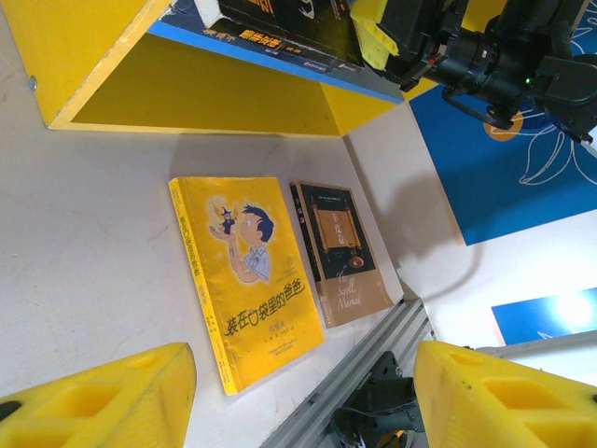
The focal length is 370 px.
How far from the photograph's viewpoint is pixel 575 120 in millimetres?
336

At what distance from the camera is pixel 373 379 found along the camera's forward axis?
507mm

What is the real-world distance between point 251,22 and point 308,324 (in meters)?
0.32

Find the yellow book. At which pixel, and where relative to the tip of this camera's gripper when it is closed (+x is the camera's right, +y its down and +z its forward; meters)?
(247, 271), offset (-0.055, 0.015, 0.290)

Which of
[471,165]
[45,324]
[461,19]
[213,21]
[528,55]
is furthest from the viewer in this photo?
[471,165]

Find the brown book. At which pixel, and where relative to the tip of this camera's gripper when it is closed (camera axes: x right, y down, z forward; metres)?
[340,252], offset (0.061, 0.008, 0.452)

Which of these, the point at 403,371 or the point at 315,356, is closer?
the point at 315,356

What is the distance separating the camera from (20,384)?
0.22 meters

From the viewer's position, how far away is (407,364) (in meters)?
0.62

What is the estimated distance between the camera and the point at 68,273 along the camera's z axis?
0.27 meters

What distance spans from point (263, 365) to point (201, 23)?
297mm

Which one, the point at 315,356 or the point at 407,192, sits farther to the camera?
the point at 407,192

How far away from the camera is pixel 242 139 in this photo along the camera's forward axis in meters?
0.48

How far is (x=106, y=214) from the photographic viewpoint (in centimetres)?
30.4

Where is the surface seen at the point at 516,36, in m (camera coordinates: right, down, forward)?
(0.208, -0.178, 0.347)

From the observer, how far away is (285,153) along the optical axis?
21.43 inches

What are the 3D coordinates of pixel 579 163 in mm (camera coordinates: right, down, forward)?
(454, -96, 587)

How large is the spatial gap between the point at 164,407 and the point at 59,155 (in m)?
0.28

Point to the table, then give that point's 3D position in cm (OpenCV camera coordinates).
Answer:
(93, 252), at (-16.1, 2.3, 28.6)

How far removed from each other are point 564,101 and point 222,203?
34.3cm
